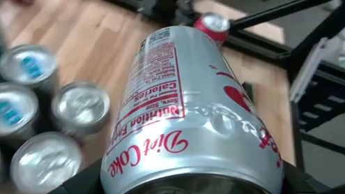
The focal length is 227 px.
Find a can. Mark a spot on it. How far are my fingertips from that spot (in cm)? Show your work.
Where the fingertips would meet: pixel (167, 167), depth ≈ 11.0 cm
Can: pixel (193, 146), depth ≈ 6.4 cm
Forward = object depth - fingertip depth = 6.4 - 11.0 = -4.6 cm
Right of the fingertips ≈ 0.3 cm
Down from the fingertips ≈ -1.4 cm
Total distance = sqrt(forward^2 + right^2 + down^2) = sqrt((-4.6)^2 + 0.3^2 + (-1.4)^2) = 4.8 cm
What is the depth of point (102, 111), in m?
0.234
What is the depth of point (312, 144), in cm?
166.6
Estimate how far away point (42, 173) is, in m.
0.192
